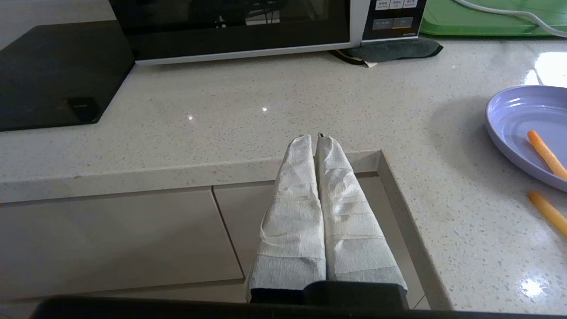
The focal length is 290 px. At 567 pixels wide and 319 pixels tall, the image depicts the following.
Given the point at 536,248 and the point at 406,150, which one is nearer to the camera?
the point at 536,248

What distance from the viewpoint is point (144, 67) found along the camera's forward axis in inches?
19.32

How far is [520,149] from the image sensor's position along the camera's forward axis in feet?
1.051

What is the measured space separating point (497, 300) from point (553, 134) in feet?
0.810

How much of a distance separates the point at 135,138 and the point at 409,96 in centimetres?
37.4

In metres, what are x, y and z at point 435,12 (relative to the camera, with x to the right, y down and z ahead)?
(0.301, -0.293, 0.555)

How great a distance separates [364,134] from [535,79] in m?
0.294

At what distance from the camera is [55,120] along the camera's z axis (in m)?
0.384

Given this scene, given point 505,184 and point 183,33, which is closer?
point 505,184

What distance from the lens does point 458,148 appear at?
32.0 centimetres

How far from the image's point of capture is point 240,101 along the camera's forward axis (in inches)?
16.70

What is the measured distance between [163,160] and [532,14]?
68.1 cm

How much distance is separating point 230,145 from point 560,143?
0.389 metres

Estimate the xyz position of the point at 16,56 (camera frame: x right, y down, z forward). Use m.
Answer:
(-0.496, -0.194, 0.526)

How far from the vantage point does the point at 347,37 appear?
457 mm

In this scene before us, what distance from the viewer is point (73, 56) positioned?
0.506 meters

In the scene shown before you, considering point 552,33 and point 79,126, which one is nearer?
point 79,126

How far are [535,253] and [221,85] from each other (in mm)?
430

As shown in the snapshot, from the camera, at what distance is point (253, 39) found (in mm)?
449

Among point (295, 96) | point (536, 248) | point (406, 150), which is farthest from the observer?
point (295, 96)

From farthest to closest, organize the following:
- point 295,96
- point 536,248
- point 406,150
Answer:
point 295,96
point 406,150
point 536,248

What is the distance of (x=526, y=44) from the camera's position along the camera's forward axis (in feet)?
1.601

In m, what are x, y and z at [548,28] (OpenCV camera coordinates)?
(0.473, -0.236, 0.500)
